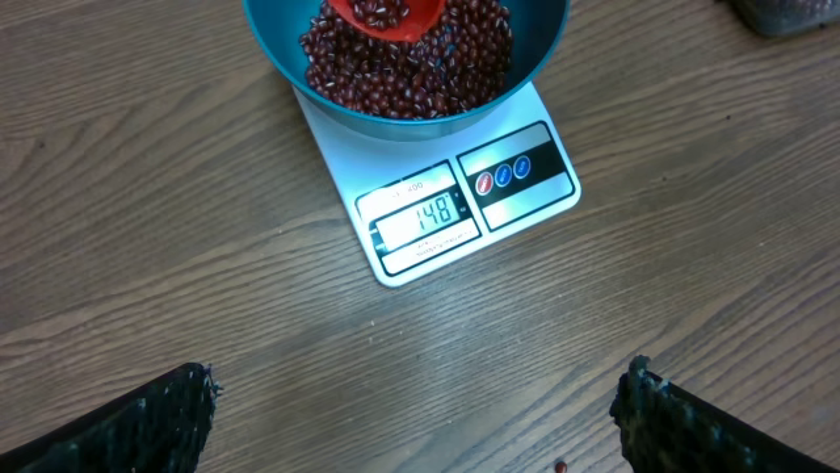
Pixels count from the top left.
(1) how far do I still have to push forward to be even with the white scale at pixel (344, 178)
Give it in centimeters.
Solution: It's 19.5 centimeters.
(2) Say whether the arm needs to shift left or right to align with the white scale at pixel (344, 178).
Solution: left
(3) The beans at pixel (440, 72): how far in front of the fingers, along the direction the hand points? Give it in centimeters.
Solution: Around 21.1 centimeters forward.
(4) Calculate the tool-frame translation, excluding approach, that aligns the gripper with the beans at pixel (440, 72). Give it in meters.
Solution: Go 0.011 meters to the right and 0.048 meters up.
